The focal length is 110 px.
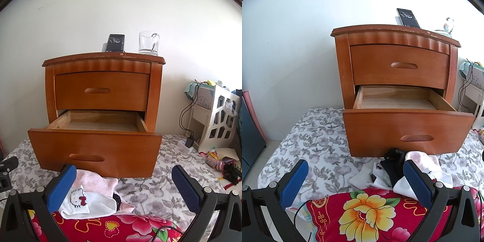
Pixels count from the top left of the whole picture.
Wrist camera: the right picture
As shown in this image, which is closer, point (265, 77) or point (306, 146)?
point (306, 146)

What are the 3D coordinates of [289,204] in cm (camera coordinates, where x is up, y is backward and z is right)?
(-6.2, -5.4, -5.4)

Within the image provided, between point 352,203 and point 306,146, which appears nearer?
point 352,203

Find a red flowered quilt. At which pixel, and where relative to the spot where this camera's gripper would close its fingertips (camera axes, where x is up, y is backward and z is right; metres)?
(366,214), offset (-0.114, -0.018, 0.019)

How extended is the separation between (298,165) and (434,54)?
1.591 ft

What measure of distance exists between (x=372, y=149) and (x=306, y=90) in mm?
778

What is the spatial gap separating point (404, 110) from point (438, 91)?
337 millimetres

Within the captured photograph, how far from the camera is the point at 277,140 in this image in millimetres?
1203

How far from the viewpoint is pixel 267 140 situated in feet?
3.913

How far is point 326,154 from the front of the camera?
18.85 inches

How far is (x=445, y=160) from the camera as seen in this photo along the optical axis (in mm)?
394

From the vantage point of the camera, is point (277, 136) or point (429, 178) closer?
point (429, 178)

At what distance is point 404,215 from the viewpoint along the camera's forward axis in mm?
131

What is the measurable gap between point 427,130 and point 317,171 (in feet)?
1.362

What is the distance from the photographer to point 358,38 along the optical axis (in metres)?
0.306

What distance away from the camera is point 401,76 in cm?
37.3

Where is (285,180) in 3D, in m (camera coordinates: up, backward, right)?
(-0.045, -0.064, -0.059)

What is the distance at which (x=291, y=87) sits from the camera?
808mm
